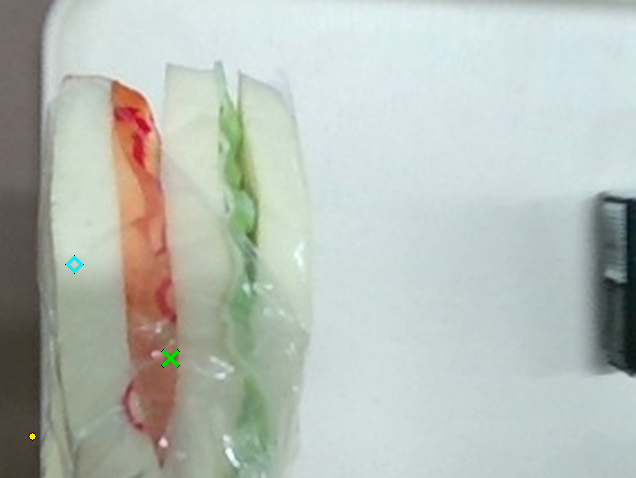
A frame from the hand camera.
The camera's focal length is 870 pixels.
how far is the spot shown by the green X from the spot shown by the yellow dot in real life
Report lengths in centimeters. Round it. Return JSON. {"value_cm": 24}
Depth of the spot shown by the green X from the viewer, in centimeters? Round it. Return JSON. {"value_cm": 13}
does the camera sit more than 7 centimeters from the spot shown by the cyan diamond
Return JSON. {"value": true}
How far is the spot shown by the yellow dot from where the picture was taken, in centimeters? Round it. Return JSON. {"value_cm": 35}
